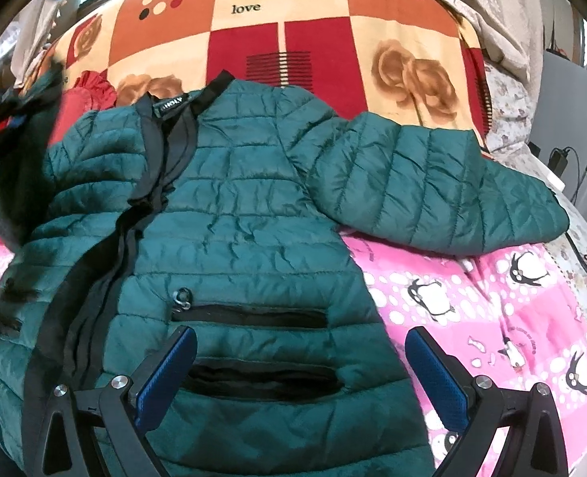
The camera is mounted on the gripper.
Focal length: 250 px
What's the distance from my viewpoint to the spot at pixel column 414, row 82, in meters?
0.355 m
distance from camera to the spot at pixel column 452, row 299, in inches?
8.6 in
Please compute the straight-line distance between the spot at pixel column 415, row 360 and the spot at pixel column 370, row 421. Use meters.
0.053 m
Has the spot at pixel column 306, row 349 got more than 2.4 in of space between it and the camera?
yes
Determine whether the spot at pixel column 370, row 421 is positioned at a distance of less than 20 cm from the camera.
yes
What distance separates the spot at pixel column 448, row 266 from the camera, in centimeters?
26.5 cm
